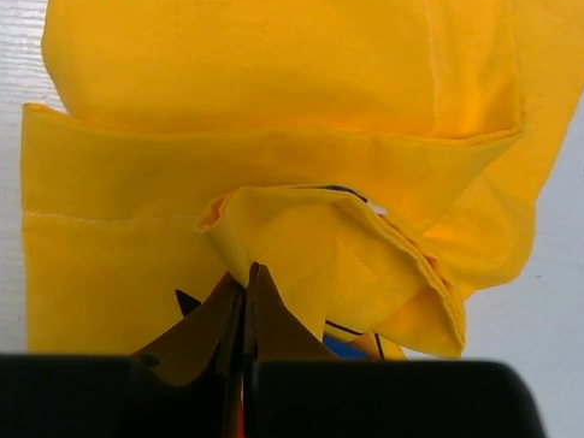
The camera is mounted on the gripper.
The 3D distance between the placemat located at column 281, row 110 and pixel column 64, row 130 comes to 2.9 in.
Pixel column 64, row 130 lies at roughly 5.9 in from the camera.
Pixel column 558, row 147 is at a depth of 9.2 in.
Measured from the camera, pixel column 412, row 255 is 7.2 in away.
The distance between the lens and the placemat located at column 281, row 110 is 6.7 in.
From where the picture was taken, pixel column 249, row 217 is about 6.3 in away.
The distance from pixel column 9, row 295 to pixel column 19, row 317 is 0.4 in.
